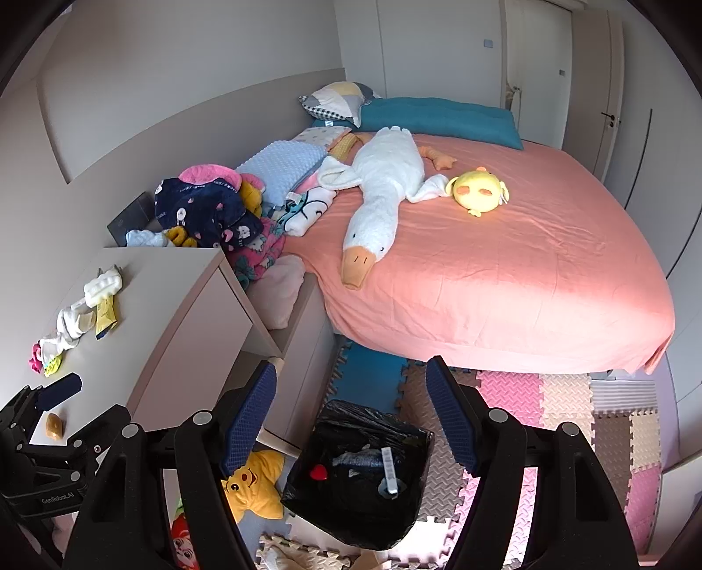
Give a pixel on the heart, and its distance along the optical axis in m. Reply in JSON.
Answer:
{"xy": [319, 471], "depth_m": 0.683}

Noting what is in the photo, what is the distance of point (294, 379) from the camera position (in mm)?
697

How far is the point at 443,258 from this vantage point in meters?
0.71

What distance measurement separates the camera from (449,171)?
3.398ft

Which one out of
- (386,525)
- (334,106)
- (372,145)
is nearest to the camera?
(386,525)

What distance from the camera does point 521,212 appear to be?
2.711ft

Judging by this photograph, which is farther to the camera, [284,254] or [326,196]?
[326,196]

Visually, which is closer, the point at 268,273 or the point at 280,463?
the point at 268,273

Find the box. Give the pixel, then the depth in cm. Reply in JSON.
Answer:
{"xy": [387, 470], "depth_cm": 66.3}

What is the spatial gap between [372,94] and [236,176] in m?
1.60

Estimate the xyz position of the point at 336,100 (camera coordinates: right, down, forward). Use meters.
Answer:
(-0.091, -1.229, 1.376)

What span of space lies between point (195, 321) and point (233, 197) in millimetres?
373

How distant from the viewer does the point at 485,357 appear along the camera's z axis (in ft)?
2.74

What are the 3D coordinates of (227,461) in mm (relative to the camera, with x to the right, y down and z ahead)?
(-36, 48, 61)

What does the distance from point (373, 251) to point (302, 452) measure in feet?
1.89

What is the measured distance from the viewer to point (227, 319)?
0.41m

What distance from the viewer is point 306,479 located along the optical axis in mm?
644

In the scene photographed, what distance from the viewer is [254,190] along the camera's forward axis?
2.245ft

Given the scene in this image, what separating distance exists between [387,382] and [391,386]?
21 mm

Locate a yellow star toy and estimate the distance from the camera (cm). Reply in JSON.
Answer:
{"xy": [257, 482], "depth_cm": 68.9}
